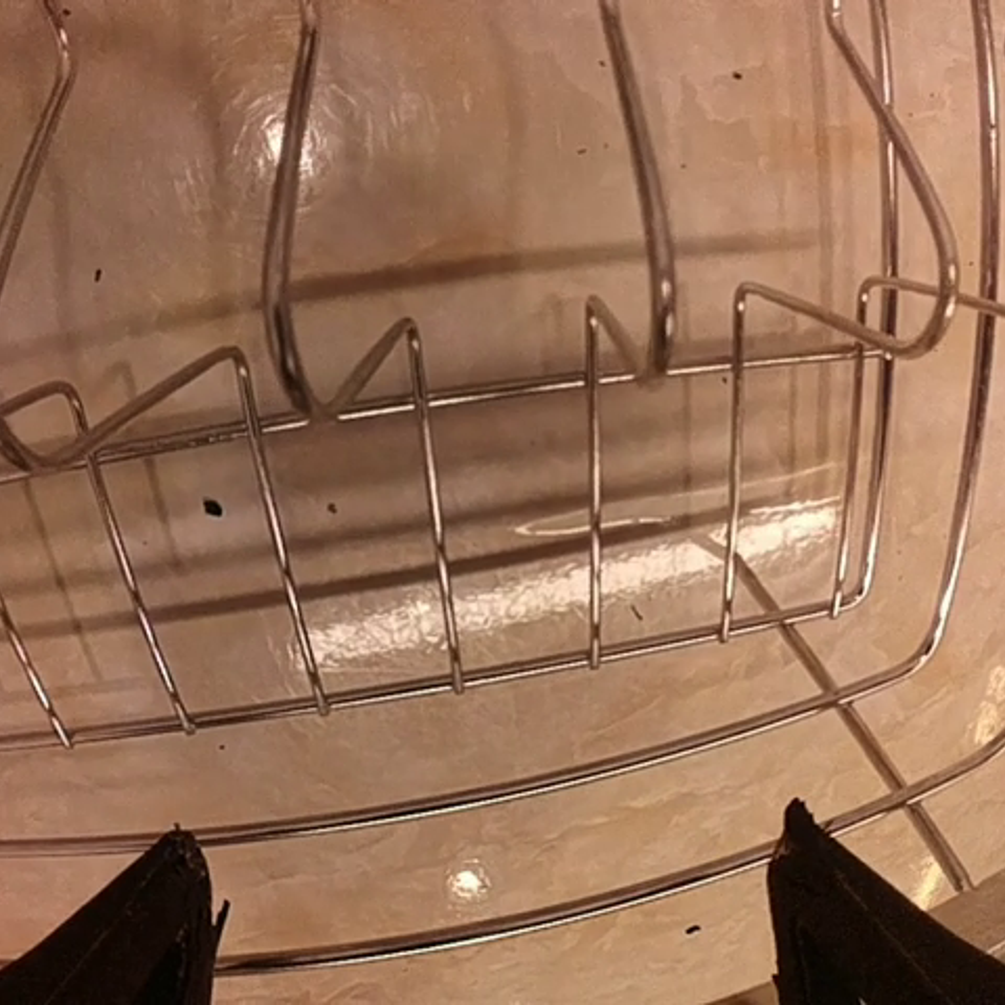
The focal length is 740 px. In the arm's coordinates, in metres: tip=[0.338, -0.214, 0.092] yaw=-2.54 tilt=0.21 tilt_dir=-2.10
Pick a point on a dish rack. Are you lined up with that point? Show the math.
Dish rack: at (869, 344)
Spot straight below the gripper: (415, 594)
Error right in the picture ≈ 0.119 m
Error up in the picture ≈ 0.057 m
Picture right, in the arm's axes = (cos(yaw), sin(yaw)) = (cos(-2.54), sin(-2.54)) = (-0.824, -0.566)
Picture up, in the arm's axes = (-sin(yaw), cos(yaw)) = (0.566, -0.824)
Move = error right · picture right + error up · picture up = 0.119 · (-0.824, -0.566) + 0.057 · (0.566, -0.824) = (-0.066, -0.114) m
Target = tip + move = (0.338, -0.214) + (-0.066, -0.114) = (0.272, -0.328) m
Length of the move = √((-0.066)² + (-0.114)²) = 0.132 m
Lined up (within 0.02 m)? 0.132 ≥ 0.02, so no
